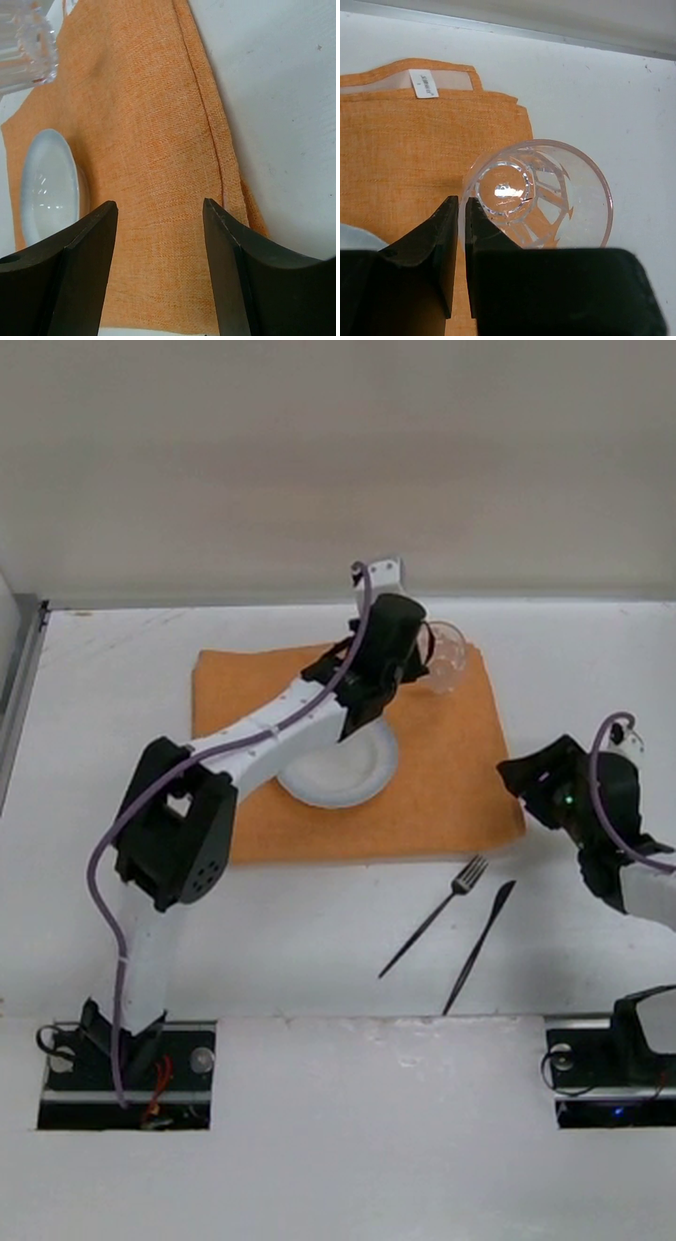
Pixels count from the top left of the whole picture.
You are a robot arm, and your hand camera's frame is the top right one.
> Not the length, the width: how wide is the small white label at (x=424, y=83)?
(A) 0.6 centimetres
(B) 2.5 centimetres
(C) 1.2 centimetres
B
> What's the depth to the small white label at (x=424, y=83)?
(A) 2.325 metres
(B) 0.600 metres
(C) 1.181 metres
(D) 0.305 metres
D
